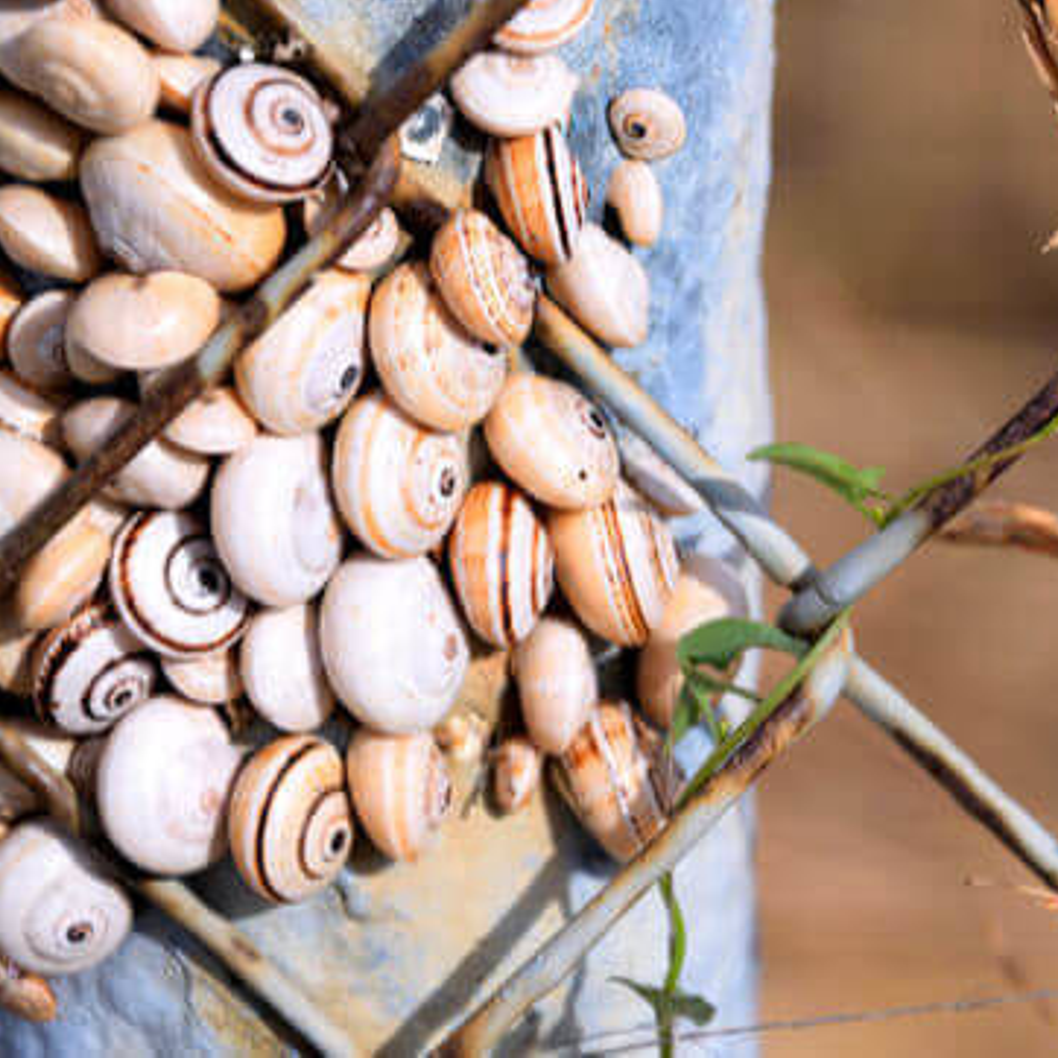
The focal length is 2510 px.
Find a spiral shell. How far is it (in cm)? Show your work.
Pixel: (501, 562)
Endpoints: (492, 483), (510, 644)
Apparent span = √((510 - 492)² + (644 - 483)²) = 162 px
True span ≈ 1.4 cm
Depth = focal length × true span / apparent span = 2510 × 1.4 / 162 = 21.7 cm
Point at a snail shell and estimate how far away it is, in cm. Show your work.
Pixel: (176, 211)
Endpoints: (86, 159), (270, 267)
Apparent span = √((270 - 86)² + (267 - 159)²) = 213 px
True span ≈ 1.6 cm
Depth = focal length × true span / apparent span = 2510 × 1.6 / 213 = 18.9 cm
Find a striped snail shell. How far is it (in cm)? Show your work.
Pixel: (168, 787)
Endpoints: (165, 875), (170, 697)
Apparent span = √((170 - 165)² + (875 - 697)²) = 178 px
True span ≈ 1.5 cm
Depth = focal length × true span / apparent span = 2510 × 1.5 / 178 = 21.2 cm
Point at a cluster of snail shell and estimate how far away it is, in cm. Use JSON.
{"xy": [284, 469], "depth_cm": 20.3}
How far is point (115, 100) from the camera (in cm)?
18.9
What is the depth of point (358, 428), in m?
0.202
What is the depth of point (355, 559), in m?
0.208
